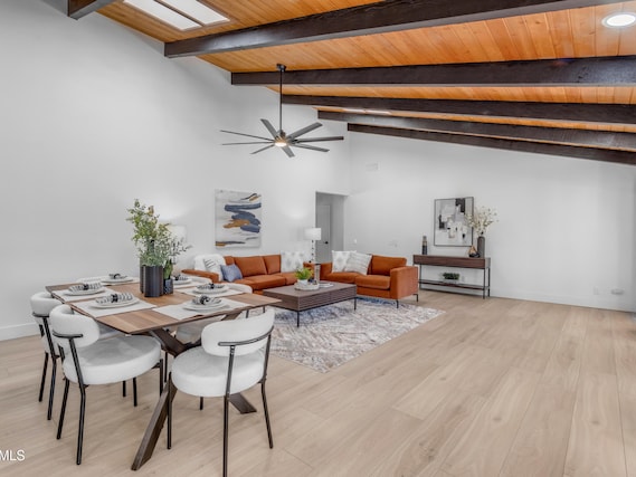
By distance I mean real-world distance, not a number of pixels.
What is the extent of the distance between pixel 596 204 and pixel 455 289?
285 cm

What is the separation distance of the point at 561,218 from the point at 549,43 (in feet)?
15.4

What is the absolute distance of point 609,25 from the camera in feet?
8.11

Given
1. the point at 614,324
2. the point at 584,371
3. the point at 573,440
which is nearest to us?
the point at 573,440

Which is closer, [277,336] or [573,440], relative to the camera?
[573,440]

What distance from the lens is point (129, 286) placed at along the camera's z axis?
10.1ft

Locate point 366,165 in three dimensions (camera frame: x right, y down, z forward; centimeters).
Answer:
(119, -182, 909)

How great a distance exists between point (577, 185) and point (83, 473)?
7.71m

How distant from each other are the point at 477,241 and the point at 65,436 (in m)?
7.03

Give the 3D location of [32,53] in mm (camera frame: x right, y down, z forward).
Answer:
(-3391, -2206, 4139)

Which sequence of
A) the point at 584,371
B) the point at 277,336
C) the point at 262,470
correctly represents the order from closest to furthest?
the point at 262,470
the point at 584,371
the point at 277,336

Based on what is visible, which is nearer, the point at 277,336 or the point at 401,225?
the point at 277,336

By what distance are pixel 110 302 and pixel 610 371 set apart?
14.6 feet

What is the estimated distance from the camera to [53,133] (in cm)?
433

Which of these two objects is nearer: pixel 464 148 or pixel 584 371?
pixel 584 371

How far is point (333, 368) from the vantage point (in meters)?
3.51

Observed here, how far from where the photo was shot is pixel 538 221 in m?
6.89

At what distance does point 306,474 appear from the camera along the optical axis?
6.56 ft

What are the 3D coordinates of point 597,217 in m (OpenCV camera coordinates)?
(4.76, -0.36, 6.36)

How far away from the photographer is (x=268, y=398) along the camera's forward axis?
285 cm

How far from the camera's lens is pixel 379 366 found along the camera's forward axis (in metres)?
3.56

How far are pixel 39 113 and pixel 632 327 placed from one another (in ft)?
27.0

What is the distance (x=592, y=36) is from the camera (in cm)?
266
